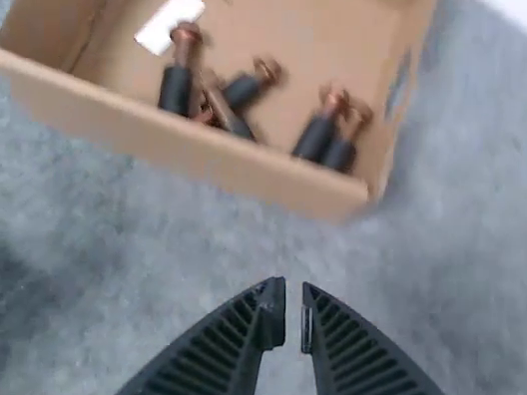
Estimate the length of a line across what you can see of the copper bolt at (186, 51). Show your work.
Real size ~ 2.7 cm
Opposite edges: (186, 22), (186, 67)
Apparent size = 67 - 22 = 45 px
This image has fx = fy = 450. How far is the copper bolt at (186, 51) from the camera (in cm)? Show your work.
Distance from the camera = focal length * real size / apparent size = 450 * 2.7 / 45 = 27.0 cm
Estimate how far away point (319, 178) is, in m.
0.216
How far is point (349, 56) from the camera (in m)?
0.315
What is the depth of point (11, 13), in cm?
20.4
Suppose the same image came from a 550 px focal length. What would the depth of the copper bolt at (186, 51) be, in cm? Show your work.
Distance from the camera = focal length * real size / apparent size = 550 * 2.7 / 45 = 33.0 cm
